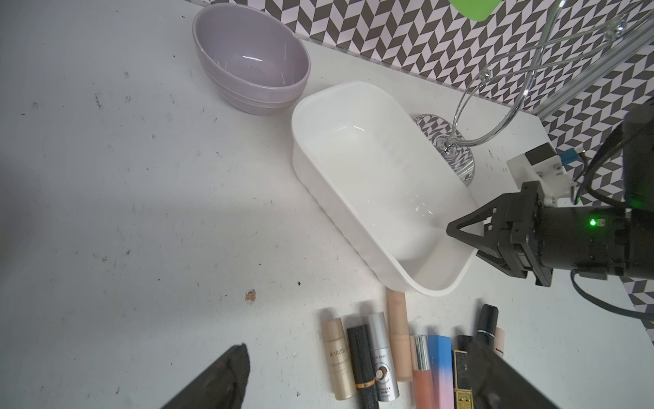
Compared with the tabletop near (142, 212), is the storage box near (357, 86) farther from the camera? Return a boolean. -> True
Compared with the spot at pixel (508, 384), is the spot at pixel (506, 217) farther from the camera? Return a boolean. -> True
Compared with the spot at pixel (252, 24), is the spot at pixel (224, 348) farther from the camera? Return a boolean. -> False
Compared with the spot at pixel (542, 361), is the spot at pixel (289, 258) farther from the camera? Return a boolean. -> False
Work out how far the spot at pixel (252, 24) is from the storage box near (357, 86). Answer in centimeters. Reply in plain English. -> That's roughly 14.7 cm.
